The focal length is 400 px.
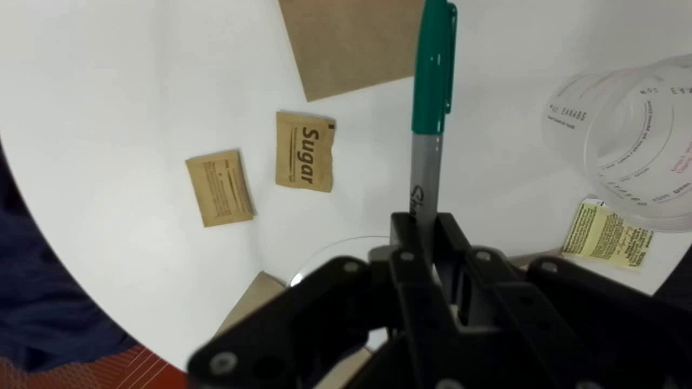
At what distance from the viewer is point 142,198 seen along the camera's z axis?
13.87 inches

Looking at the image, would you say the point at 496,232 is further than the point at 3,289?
No

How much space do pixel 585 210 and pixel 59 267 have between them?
0.747 metres

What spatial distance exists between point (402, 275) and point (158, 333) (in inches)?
14.70

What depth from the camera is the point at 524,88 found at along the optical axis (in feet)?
0.973

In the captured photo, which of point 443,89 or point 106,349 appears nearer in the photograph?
point 443,89

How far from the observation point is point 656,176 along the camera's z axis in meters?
0.258

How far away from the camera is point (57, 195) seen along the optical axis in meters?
0.360

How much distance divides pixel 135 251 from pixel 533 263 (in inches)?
14.13

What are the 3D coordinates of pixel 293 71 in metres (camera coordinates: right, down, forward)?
(-0.043, -0.095, 0.304)

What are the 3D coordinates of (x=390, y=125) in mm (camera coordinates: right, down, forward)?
(32, -55, 312)

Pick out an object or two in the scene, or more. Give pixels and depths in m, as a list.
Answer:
- green cap (432, 81): 0.146 m
- yellow packet (605, 233): 0.324 m
- cup (643, 146): 0.285 m

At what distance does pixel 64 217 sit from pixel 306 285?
0.357 m

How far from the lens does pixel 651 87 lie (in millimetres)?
275

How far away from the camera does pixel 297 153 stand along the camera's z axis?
1.053 ft

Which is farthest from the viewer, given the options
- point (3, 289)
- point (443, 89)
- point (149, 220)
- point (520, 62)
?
point (3, 289)

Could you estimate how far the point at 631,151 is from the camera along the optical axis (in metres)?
0.292

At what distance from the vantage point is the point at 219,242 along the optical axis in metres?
0.360
